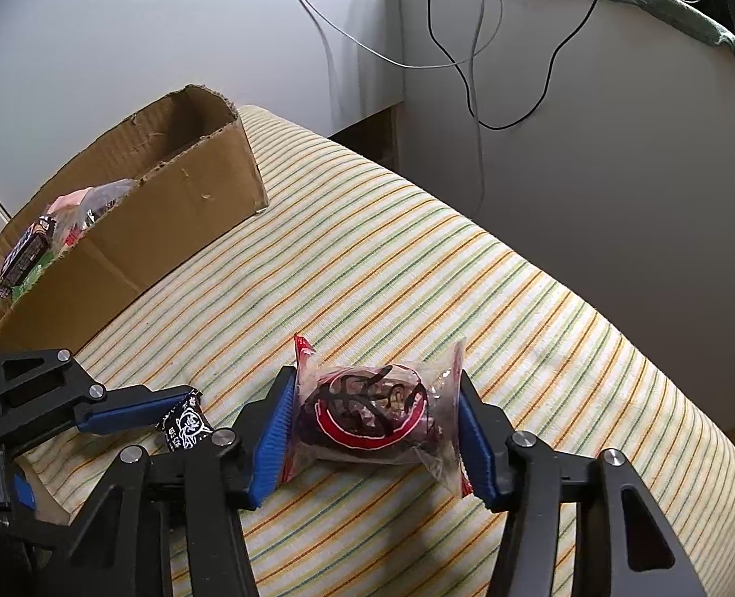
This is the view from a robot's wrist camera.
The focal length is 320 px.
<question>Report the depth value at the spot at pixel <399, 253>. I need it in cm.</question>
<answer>about 16.3 cm</answer>
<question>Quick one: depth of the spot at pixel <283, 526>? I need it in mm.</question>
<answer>about 100 mm</answer>
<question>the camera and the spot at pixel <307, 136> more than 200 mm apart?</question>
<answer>yes</answer>
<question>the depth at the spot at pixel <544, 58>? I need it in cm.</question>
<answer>about 28.5 cm</answer>
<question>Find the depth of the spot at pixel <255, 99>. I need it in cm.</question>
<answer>about 35.0 cm</answer>
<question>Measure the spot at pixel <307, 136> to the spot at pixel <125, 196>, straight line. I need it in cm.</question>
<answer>about 15.9 cm</answer>
